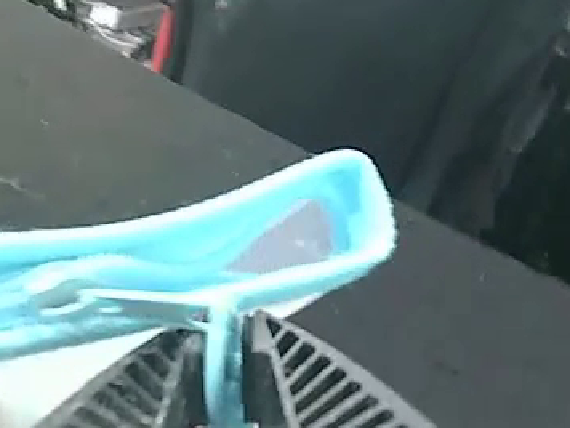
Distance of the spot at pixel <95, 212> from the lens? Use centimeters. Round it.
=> Roughly 42 cm.
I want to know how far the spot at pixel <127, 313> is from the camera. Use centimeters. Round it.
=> The camera is 14 cm from the spot at pixel <127, 313>.
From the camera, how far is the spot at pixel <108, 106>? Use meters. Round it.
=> Estimated at 0.52 m.
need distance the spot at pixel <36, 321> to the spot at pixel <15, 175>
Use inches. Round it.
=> I'd say 13 in.
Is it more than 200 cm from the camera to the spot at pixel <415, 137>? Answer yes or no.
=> No
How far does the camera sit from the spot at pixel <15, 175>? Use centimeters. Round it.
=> It's about 44 cm away.
